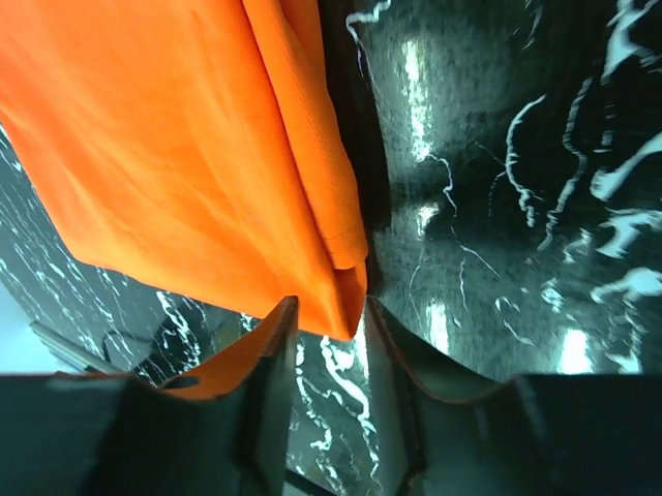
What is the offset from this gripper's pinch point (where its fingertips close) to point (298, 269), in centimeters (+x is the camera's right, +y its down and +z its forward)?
(-1.3, -1.3, 1.5)

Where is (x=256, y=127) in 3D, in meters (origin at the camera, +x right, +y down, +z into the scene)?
(-0.026, -0.042, 0.135)

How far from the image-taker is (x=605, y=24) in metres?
0.093

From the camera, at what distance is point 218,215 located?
175 millimetres

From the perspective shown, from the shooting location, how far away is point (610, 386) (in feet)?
0.109

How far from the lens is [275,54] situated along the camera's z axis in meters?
0.119

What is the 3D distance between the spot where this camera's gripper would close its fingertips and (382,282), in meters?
0.040

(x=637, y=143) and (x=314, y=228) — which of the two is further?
(x=314, y=228)

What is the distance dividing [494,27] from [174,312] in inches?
12.10

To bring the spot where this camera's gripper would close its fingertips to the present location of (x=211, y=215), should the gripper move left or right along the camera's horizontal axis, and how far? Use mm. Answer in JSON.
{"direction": "left", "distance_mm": 53}

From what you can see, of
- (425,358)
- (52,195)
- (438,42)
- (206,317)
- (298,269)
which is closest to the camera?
(425,358)

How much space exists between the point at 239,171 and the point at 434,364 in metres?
0.104

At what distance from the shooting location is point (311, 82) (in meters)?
0.123

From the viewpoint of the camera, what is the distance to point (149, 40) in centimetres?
14.5

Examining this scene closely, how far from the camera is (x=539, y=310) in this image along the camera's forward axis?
0.146 m

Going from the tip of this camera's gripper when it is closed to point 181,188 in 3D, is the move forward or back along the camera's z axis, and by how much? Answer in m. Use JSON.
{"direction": "forward", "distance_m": 0.029}

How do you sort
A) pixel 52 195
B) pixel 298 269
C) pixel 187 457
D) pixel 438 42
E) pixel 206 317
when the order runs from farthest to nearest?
pixel 206 317 → pixel 52 195 → pixel 298 269 → pixel 438 42 → pixel 187 457

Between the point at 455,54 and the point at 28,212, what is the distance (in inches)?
17.40

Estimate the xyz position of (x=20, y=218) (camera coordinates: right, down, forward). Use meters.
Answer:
(-0.333, -0.036, 0.423)

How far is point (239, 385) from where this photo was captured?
7.0 centimetres

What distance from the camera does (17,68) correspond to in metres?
0.199

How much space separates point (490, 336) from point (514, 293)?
26 millimetres

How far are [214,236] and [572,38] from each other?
0.148 m

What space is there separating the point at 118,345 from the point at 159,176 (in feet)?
1.281

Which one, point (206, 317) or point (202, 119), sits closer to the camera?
point (202, 119)

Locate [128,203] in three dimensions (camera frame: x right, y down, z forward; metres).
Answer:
(-0.103, -0.025, 0.201)
